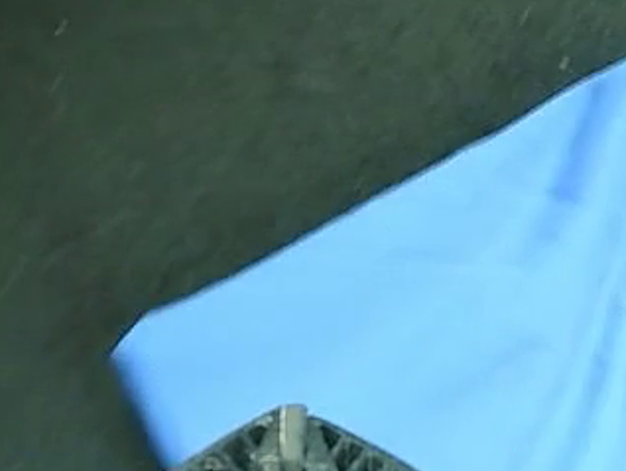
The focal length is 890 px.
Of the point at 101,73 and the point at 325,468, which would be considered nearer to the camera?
the point at 325,468

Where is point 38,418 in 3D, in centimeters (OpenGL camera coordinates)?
(-7.9, -5.3, -26.2)

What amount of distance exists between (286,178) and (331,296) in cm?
3.7

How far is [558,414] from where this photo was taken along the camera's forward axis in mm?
247

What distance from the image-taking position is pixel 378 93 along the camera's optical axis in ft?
0.87

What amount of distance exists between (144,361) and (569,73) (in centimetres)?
14.7

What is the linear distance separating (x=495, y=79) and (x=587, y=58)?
0.090 ft

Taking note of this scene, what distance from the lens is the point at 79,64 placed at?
0.894 feet

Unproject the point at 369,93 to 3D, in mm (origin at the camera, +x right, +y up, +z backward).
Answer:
(17, 41, -265)

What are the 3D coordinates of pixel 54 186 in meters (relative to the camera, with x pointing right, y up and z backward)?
(-0.075, 0.014, -0.269)

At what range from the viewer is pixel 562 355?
24.9cm

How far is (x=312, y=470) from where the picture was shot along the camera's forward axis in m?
0.12

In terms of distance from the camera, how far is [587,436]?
24.6 cm

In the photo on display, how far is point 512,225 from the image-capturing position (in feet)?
0.84

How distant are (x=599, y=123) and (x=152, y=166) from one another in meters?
0.13

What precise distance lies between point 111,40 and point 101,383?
0.10 m

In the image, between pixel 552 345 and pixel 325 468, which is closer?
pixel 325 468

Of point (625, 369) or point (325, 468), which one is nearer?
point (325, 468)

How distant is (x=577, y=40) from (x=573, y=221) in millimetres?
53

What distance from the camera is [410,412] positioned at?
0.25 meters

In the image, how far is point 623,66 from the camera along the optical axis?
0.26m
